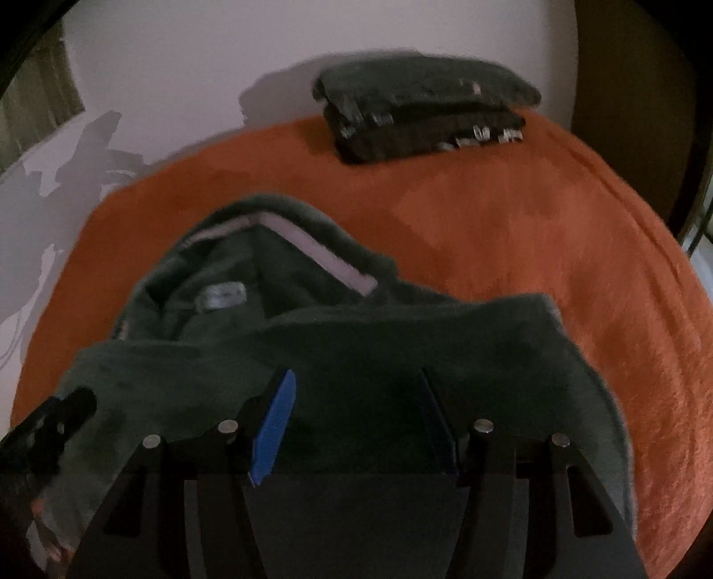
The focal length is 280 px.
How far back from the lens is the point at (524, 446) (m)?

Somewhere near 0.065 meters.

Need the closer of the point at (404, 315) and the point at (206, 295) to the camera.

The point at (404, 315) is closest.

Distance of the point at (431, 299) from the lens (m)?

Around 0.189 meters.

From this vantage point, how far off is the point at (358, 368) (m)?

I'd say 0.156 meters.

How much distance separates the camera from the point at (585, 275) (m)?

It's about 0.200 meters away.

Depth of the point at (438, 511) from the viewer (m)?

I'd say 0.093 meters.

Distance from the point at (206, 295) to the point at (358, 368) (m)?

Just about 0.179 meters.

